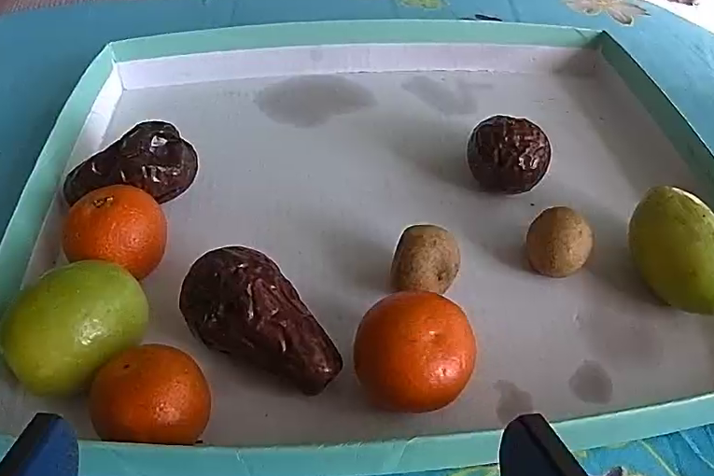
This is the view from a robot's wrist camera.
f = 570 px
[request] Jaw opening for the orange located at column 414, row 340? A rough figure will do. Use a full sentence.
[reply] A grasp on the orange located at column 414, row 340 requires a jaw opening of about 4 centimetres.
[request] How far away does the dark round fruit located at column 508, row 150 sit from the point where this was shot? A rough figure will do. Use a full sentence.
[reply] In this image, the depth of the dark round fruit located at column 508, row 150 is roughly 21 centimetres.
[request] Give me the direct distance from the dark round fruit located at column 508, row 150 to the orange located at column 414, row 340. A rough figure will do. Use a full sentence.
[reply] The real-world distance between the dark round fruit located at column 508, row 150 and the orange located at column 414, row 340 is approximately 10 centimetres.
[request] i need the depth for the orange located at column 414, row 340
A rough figure will do. Use a full sentence.
[reply] The orange located at column 414, row 340 lies at roughly 15 centimetres from the camera.
